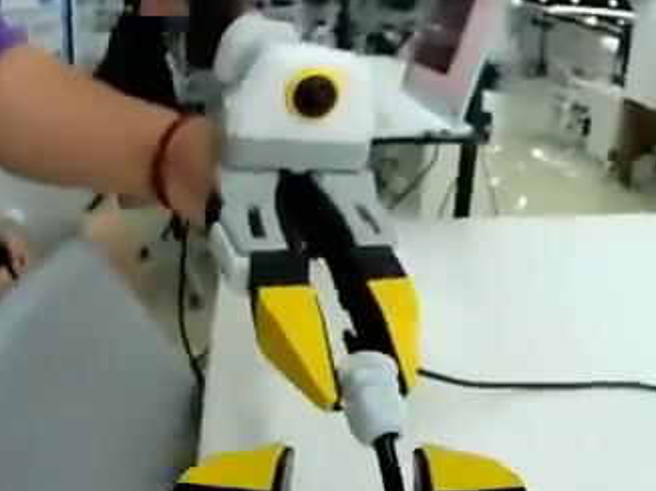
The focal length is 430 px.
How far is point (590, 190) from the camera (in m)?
3.09
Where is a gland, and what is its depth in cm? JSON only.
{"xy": [369, 401], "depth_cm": 12.9}
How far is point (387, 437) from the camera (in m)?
0.12
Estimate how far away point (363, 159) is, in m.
0.23
